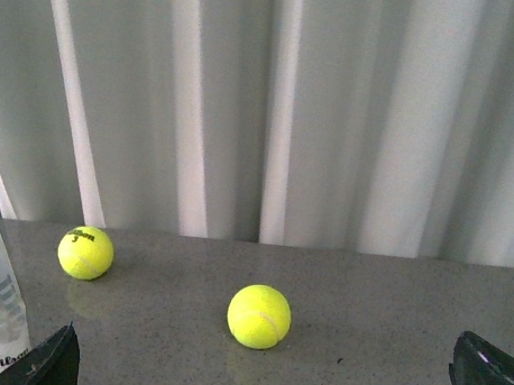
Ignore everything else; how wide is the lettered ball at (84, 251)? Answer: 3 in
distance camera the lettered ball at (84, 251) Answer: 22 in
